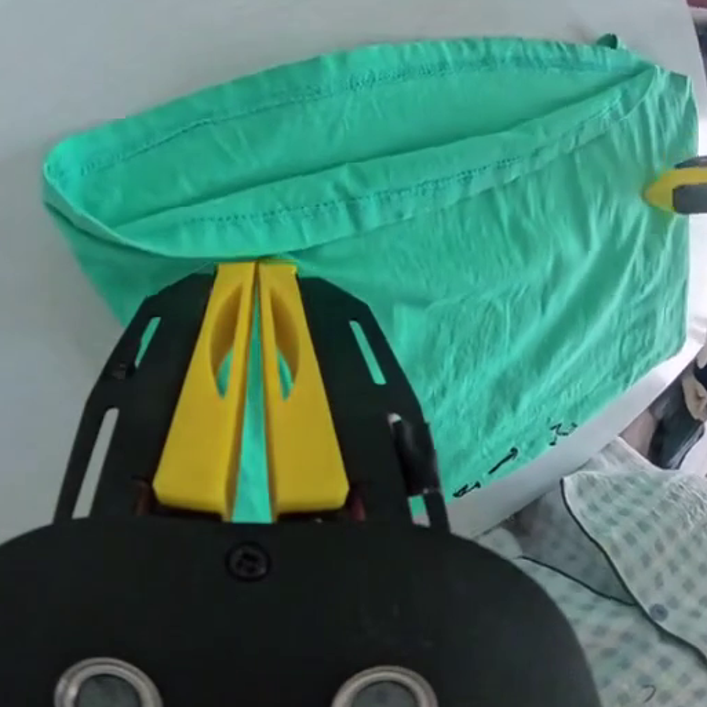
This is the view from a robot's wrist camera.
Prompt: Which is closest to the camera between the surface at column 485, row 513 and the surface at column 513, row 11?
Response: The surface at column 513, row 11.

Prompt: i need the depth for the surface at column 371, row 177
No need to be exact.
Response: 20 cm.

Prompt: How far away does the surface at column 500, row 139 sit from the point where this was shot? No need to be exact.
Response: 23 cm.

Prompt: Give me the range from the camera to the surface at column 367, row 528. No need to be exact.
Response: 6 cm.

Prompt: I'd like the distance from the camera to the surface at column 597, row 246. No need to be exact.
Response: 31 cm.

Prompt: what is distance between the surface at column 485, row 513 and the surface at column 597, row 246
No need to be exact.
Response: 29 cm.

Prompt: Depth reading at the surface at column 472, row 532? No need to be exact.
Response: 43 cm.

